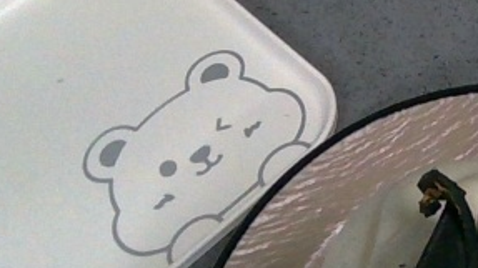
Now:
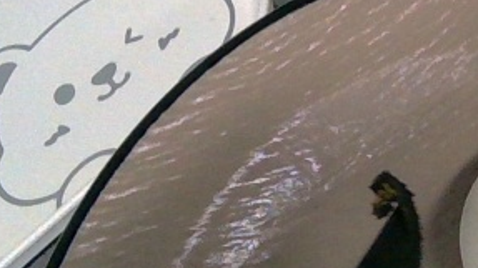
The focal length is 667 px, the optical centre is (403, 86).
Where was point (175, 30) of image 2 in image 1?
[258, 123]
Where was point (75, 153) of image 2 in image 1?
[180, 216]
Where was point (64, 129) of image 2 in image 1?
[169, 196]
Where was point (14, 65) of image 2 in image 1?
[123, 142]
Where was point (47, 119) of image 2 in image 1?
[154, 187]
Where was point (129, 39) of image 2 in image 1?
[219, 127]
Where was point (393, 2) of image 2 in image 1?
[441, 122]
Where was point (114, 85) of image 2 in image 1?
[209, 164]
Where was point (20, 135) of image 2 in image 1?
[133, 200]
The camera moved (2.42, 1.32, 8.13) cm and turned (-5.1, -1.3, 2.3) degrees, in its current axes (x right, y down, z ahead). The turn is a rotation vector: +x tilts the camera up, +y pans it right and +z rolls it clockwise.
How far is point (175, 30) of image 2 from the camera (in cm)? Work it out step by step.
Same point in image 1: (258, 123)
Lens distortion: small
Without the rotation = (258, 123) rotated by (5.1, 1.3, -2.3) degrees = (274, 69)
Disparity in x = 274 - 175 = 99 px
Pixels from centre = 274 - 403 = -129 px
Depth = (focal length * move right - pixels from centre * move ahead) / disparity = (667 * 2.42 - (-129) * 8.13) / 99 = (1614.14 - (-1048.77)) / 99 = 2662.91 / 99 = 26.9 cm
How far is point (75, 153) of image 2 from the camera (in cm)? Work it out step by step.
Same point in image 1: (180, 216)
Lens distortion: small
Without the rotation = (180, 216) rotated by (5.1, 1.3, -2.3) degrees = (204, 163)
Disparity in x = 204 - 75 = 129 px
Pixels from centre = 204 - 403 = -199 px
Depth = (focal length * move right - pixels from centre * move ahead) / disparity = (667 * 2.42 - (-199) * 8.13) / 129 = (1614.14 - (-1617.87)) / 129 = 3232.01 / 129 = 25.1 cm
